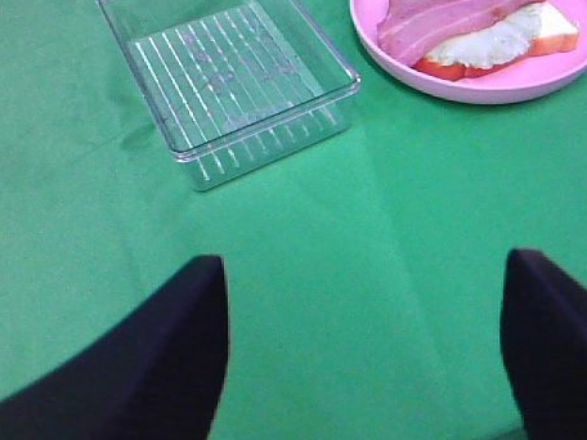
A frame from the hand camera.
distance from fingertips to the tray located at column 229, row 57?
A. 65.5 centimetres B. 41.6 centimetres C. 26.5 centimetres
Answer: B
